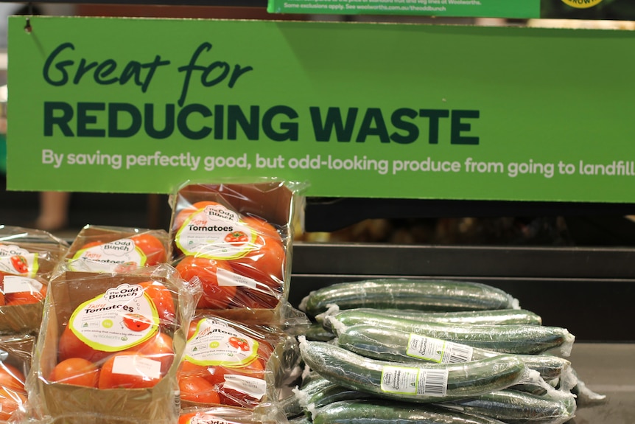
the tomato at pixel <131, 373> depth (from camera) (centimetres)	101
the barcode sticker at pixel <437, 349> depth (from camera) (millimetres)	1115
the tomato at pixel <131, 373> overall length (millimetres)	67
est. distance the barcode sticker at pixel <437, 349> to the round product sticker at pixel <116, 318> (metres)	0.38
